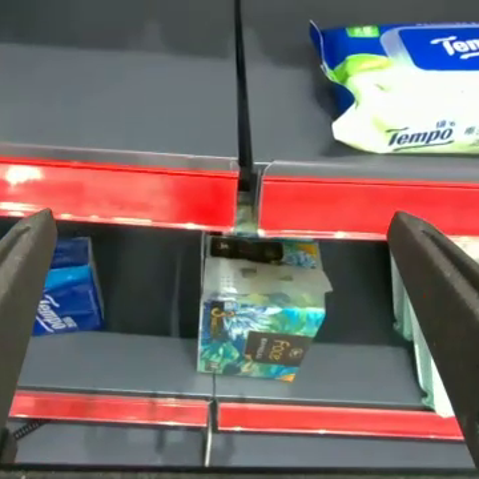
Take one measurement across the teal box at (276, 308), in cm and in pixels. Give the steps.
Physical size ≈ 13.0 cm
Opposite edges: (201, 303), (325, 312)
Apparent size = √((325 − 201)² + (312 − 303)²) = 124 px
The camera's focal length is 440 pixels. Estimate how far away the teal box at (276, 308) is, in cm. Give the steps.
Depth = focal length × physical size / apparent size = 440 × 13.0 / 124 = 46.1 cm
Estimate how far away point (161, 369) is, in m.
0.625
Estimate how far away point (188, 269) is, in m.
0.727
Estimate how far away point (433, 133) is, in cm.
27.3
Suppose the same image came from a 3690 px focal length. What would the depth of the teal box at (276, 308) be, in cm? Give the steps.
Depth = focal length × physical size / apparent size = 3690 × 13.0 / 124 = 386.9 cm
